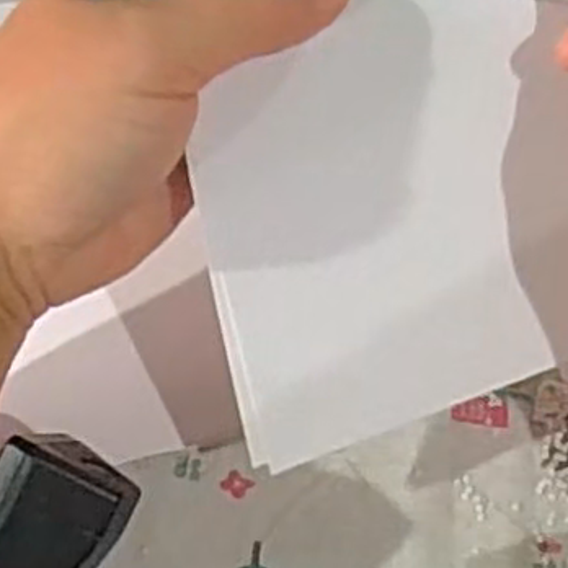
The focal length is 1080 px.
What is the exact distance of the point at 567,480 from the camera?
0.336 metres

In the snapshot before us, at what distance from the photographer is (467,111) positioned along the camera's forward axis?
300mm

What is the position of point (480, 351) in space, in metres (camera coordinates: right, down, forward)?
(0.055, 0.019, 0.310)

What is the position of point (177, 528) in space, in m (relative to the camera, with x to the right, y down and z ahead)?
(-0.031, 0.071, 0.316)

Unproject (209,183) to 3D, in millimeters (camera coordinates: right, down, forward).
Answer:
(-19, -26, 273)

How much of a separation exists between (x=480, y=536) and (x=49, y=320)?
0.472 feet

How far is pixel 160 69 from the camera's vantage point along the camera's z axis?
240 mm

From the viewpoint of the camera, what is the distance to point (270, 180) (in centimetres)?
28.2

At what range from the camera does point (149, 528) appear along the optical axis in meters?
0.315

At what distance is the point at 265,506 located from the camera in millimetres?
322

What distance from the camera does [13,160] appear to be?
0.235 metres

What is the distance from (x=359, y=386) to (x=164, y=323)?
0.075 metres

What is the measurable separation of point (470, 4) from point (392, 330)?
9.2 cm

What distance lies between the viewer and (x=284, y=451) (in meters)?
0.288

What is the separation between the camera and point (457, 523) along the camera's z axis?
1.067ft
